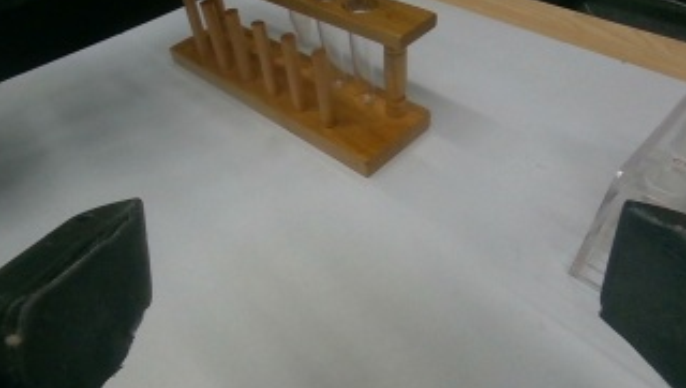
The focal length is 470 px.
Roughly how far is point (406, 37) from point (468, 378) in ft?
0.59

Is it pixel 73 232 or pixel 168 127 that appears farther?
pixel 168 127

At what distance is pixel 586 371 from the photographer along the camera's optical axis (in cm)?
21.1

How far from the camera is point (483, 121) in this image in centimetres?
33.7

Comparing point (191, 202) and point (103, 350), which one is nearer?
point (103, 350)

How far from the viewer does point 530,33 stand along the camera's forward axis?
1.360ft

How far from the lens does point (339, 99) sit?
13.45 inches

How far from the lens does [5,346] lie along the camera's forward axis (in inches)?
2.09

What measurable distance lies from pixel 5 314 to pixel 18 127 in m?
0.40

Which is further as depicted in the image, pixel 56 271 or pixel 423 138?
pixel 423 138

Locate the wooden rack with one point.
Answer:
(303, 73)

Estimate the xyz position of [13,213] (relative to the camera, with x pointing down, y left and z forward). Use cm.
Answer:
(1.3, 22.3, 30.6)

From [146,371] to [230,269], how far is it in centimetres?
6.7

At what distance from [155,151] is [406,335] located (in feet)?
0.74

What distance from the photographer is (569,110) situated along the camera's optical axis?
337mm

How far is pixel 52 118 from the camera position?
1.247ft

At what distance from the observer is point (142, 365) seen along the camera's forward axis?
0.23 metres

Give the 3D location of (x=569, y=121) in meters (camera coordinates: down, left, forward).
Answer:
(-0.051, -0.158, 0.330)
